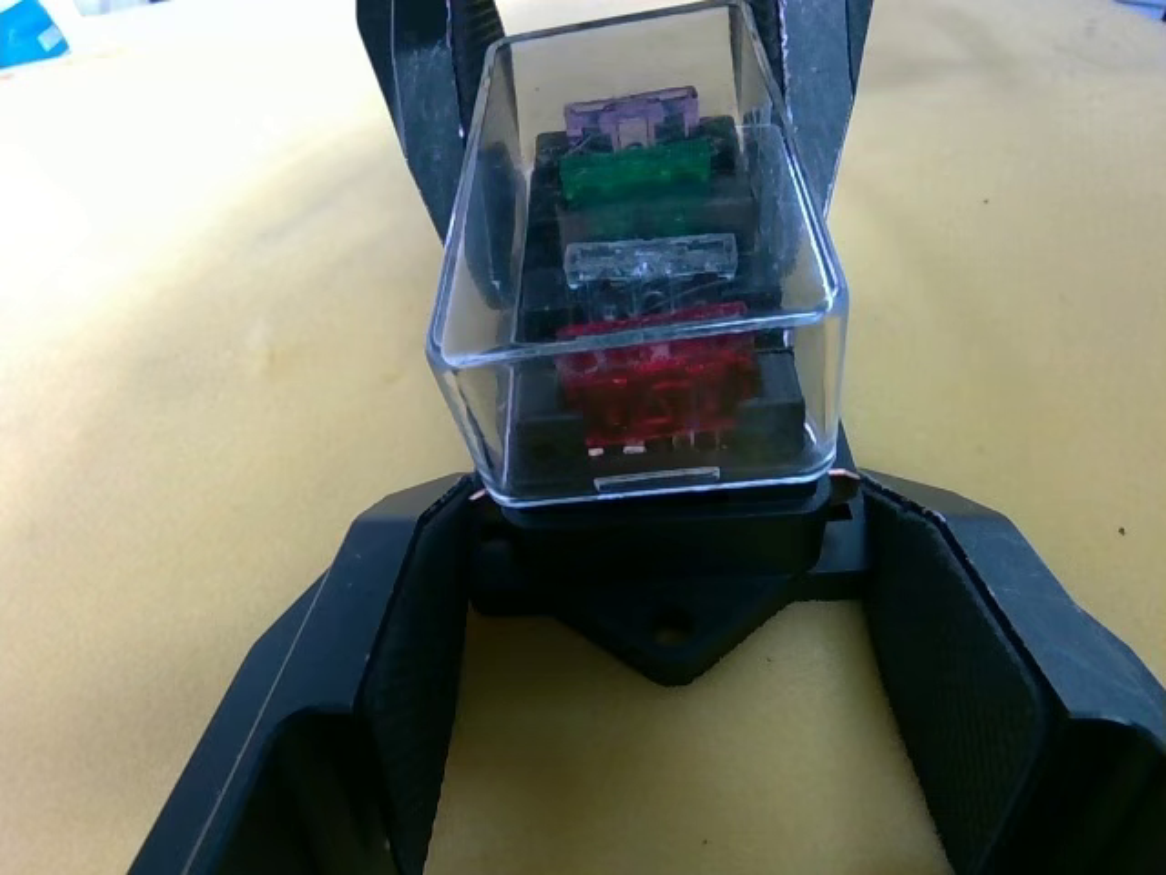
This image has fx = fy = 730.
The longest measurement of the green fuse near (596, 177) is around 20mm.
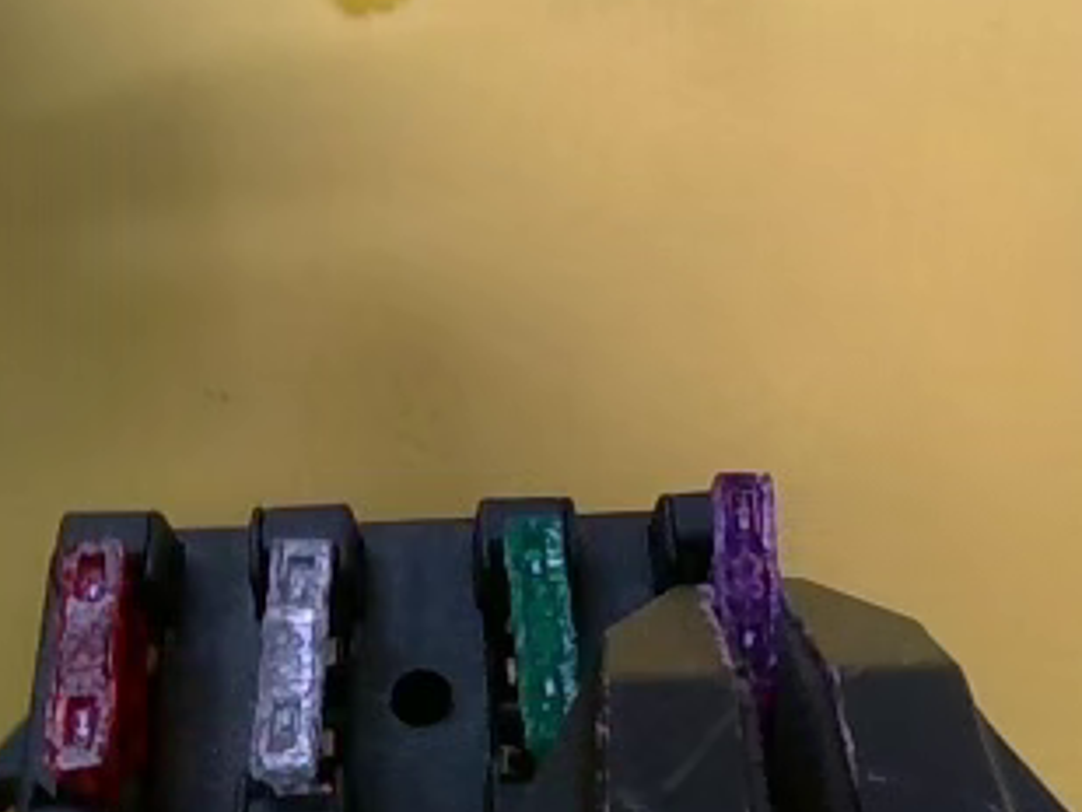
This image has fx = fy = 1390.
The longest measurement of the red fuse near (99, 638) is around 21mm.
